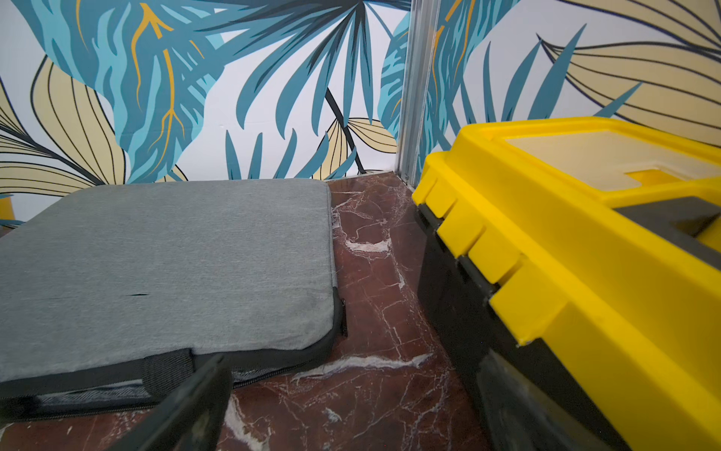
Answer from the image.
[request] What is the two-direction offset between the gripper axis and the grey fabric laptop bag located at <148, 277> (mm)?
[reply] left: 215 mm; down: 77 mm
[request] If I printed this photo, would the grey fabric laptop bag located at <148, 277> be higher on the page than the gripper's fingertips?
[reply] yes
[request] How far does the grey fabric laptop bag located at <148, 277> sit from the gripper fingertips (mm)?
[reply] 271 mm
